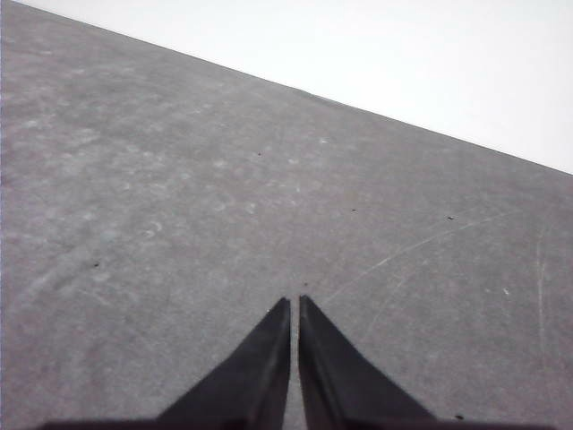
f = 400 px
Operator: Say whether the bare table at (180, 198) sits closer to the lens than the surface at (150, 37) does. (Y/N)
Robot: Y
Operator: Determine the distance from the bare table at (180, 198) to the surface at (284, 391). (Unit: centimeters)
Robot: 28.4
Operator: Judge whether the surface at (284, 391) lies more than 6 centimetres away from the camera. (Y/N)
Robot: Y
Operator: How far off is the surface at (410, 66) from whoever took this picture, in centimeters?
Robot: 65.6
